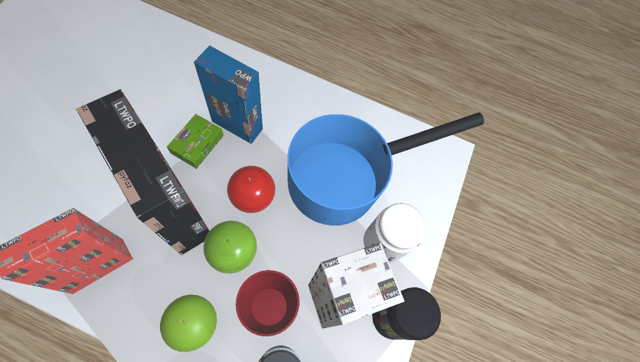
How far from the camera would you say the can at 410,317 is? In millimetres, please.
about 485 mm

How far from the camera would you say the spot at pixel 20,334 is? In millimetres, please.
about 1240 mm

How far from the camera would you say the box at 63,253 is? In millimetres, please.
about 453 mm

